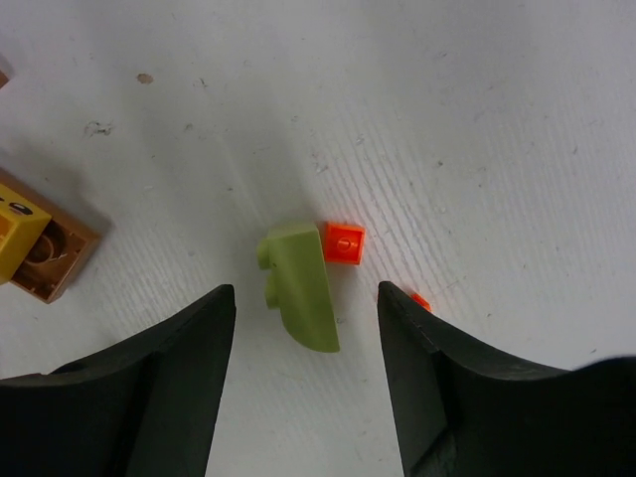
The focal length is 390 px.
> distance from camera to the small red-orange square at (344, 242)?
about 166 mm
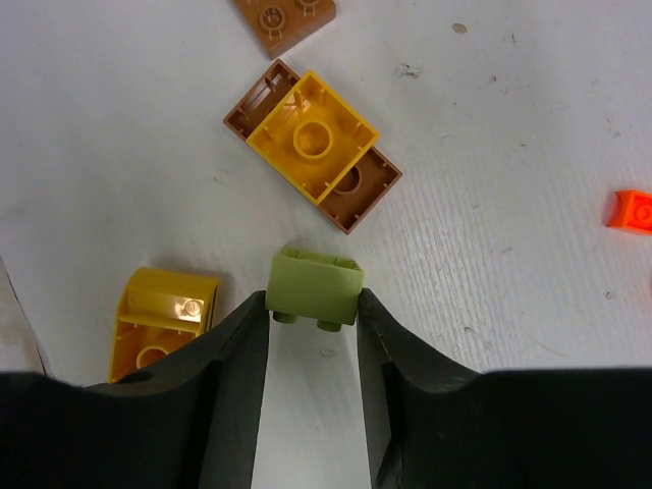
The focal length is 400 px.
> distance from camera to the surface at (331, 234)?
about 166 mm
